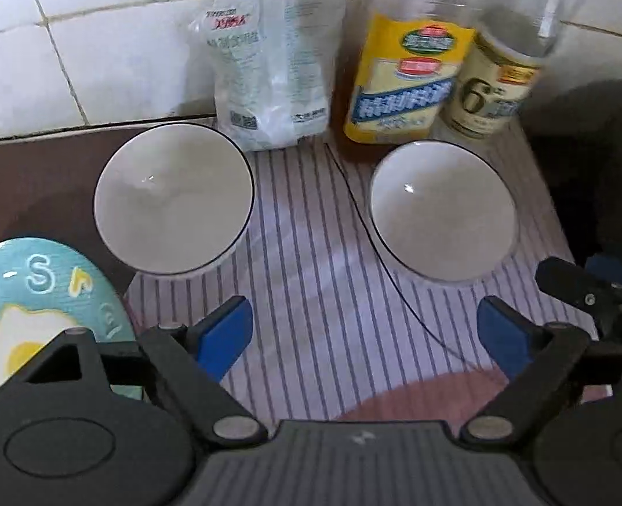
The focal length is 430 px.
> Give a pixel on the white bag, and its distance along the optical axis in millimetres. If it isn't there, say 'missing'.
x=269, y=69, 292mm
